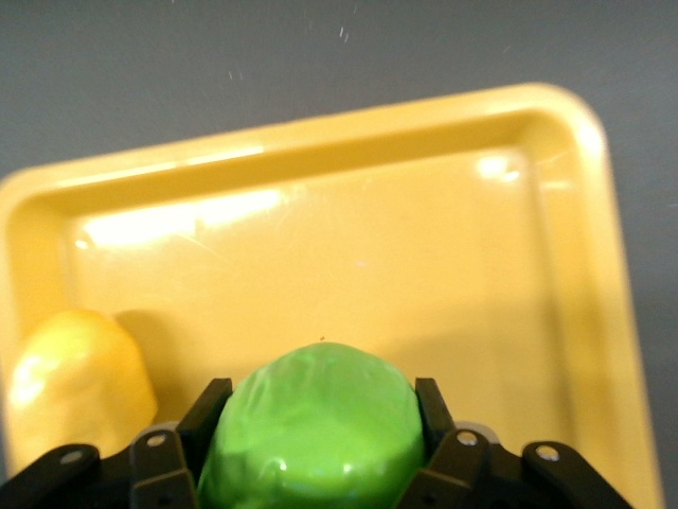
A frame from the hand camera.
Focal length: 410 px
I'm wondering how far the bright-green apple at [319, 424] is from the tray floor at [424, 266].
A: 28.1 cm
B: 55.7 cm
C: 7.1 cm
D: 14.2 cm
D
I'd like the distance from the camera to the bright-green apple at [319, 424].
A: 11.5 cm
B: 116.3 cm
C: 24.9 cm
D: 53.8 cm
A
Tell me the distance between pixel [52, 419] and pixel [598, 259].
A: 18.3 cm
B: 12.0 cm
C: 28.0 cm
C
Find the distance between pixel [71, 62] and pixel [507, 73].
A: 50.6 cm
B: 13.9 cm
C: 26.5 cm
C
Between pixel [350, 54] and pixel [487, 163], what's the distance?
A: 4.0 cm
B: 16.8 cm
C: 6.4 cm
D: 10.4 cm
D
How far is the tray floor at [424, 266] from where the picture was taken?
A: 12.6 cm
B: 23.9 cm
B
How far off is pixel [507, 73] from whoever took this picture?
A: 37.4 cm
B: 23.9 cm
C: 58.7 cm
B
Tell me the distance from the viewpoint to pixel [52, 419].
A: 4.7 cm
B: 19.3 cm
C: 9.5 cm
D: 2.3 cm
B
